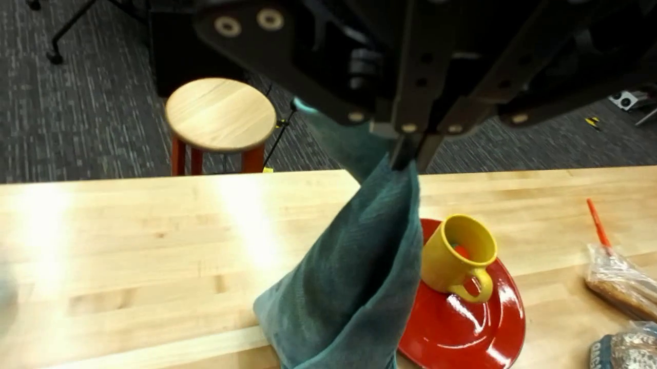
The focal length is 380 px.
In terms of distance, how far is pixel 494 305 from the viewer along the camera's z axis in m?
0.479

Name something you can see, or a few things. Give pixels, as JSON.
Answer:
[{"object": "teal towel", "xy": [344, 292]}, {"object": "red plate", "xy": [462, 333]}, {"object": "yellow mug", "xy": [436, 266]}]

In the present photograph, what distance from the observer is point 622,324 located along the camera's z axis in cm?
52.9
